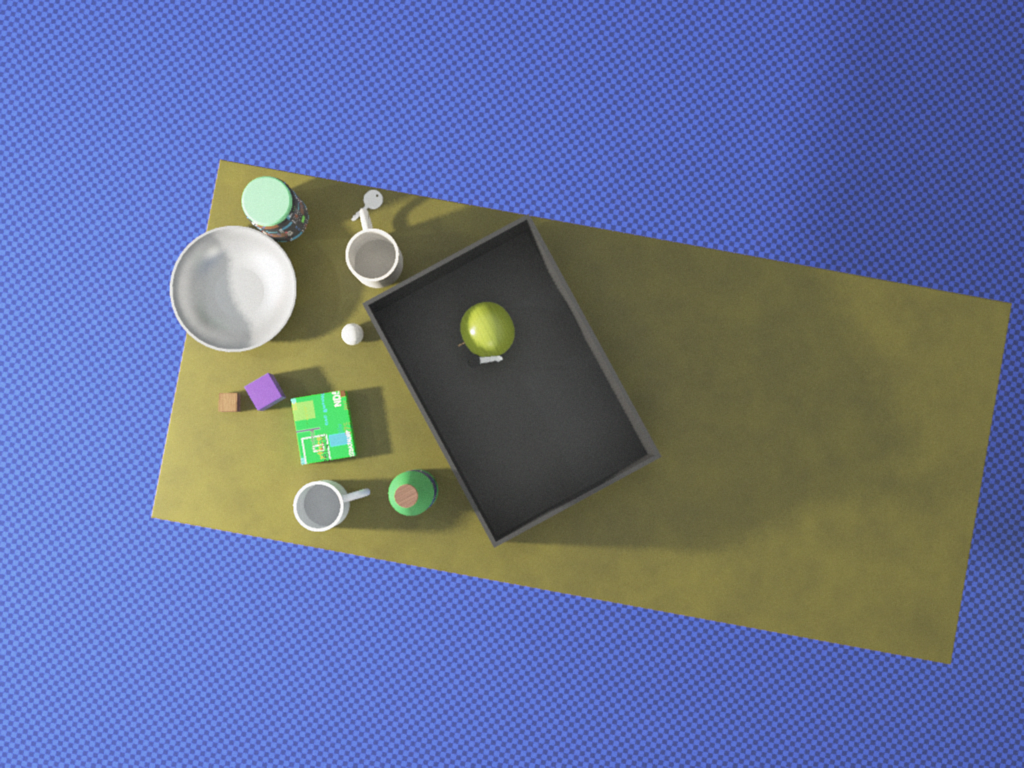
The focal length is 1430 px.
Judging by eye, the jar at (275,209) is 1.9 m from the camera.
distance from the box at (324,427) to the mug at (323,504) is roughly 0.1 m
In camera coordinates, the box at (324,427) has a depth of 2.0 m.
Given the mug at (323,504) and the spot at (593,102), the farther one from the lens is the spot at (593,102).
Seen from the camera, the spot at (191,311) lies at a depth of 2.1 m.
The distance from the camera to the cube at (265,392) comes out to 2.0 m.
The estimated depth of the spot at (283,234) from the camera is 2.0 m.
